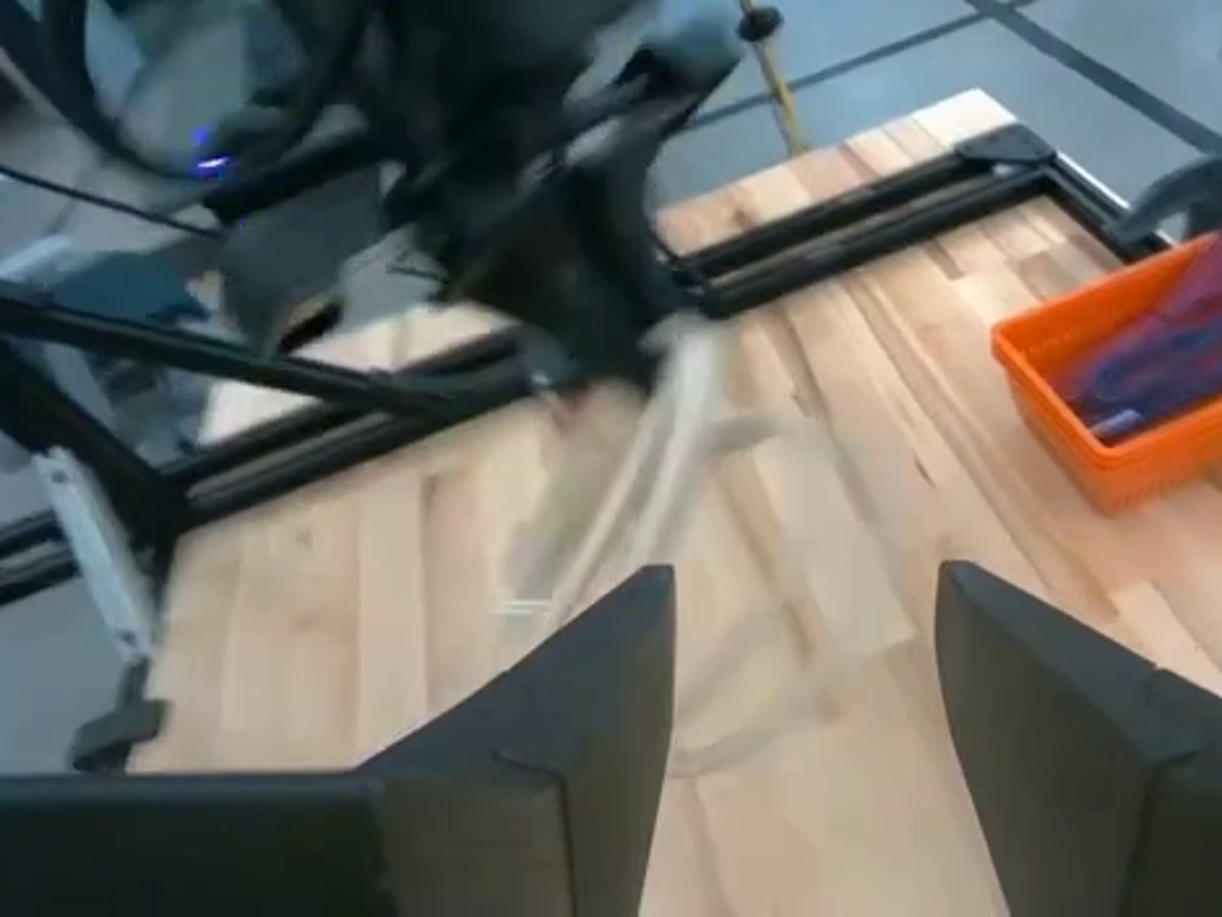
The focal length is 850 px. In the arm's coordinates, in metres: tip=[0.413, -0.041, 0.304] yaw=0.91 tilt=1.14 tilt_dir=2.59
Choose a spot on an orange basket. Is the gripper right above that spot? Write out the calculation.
Orange basket: at (1186, 371)
Spot straight below the gripper: below the picture
Offset right in the picture ~ 0.174 m
Offset up in the picture ~ 0.278 m
Picture right, in the arm's axes = (cos(yaw), sin(yaw)) = (cos(0.91), sin(0.91)) = (0.614, 0.790)
Picture up, in the arm's axes = (-sin(yaw), cos(yaw)) = (-0.790, 0.614)
Move = offset right * picture right + offset up * picture up = 0.174 * (0.614, 0.790) + 0.278 * (-0.790, 0.614) = (-0.113, 0.308) m
New position = tip + move = (0.413, -0.041) + (-0.113, 0.308) = (0.300, 0.267) m
Length of the move = sqrt((-0.113)**2 + 0.308**2) = 0.328 m
Lined up (within 0.02 m)? 0.328 >= 0.02, so no
